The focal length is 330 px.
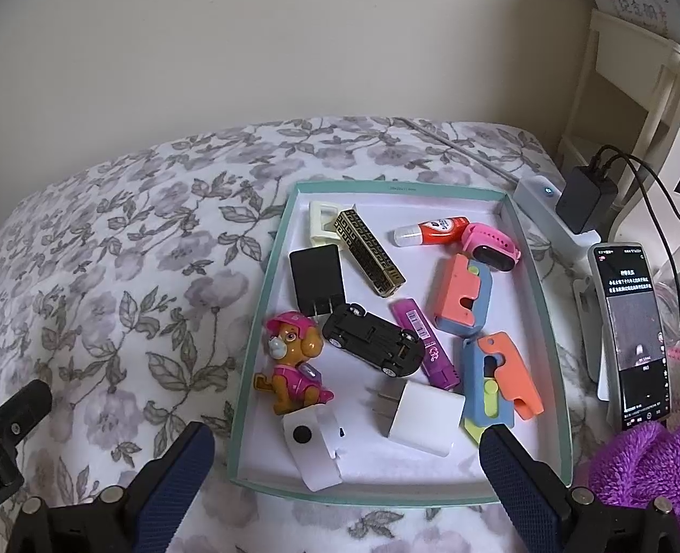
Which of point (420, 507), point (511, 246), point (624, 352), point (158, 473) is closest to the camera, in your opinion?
point (158, 473)

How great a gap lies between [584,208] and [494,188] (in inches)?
5.06

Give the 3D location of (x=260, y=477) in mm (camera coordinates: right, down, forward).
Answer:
(-57, 137, 194)

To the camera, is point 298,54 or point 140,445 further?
point 298,54

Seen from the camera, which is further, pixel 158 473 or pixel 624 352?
pixel 624 352

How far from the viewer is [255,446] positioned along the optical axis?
208 millimetres

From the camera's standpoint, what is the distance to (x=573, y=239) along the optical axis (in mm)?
281

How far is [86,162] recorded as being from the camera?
575 millimetres

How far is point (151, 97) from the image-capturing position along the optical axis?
0.487m

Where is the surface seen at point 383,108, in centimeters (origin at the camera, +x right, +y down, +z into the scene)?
(7.1, -28.7, 50.6)

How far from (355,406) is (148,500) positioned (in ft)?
0.593

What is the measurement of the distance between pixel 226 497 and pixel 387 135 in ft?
1.569

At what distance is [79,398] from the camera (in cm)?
23.8

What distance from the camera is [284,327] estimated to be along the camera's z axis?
0.756 ft

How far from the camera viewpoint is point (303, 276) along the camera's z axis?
264 mm

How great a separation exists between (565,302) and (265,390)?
28.1 cm

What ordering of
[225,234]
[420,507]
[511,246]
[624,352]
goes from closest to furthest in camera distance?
[420,507] → [624,352] → [511,246] → [225,234]

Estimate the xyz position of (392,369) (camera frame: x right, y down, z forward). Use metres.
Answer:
(0.035, 0.061, 0.210)

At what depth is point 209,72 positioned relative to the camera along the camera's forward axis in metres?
0.463

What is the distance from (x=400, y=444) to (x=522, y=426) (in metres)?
0.097

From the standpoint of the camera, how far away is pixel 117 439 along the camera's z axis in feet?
0.702

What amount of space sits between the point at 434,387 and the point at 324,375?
82 mm
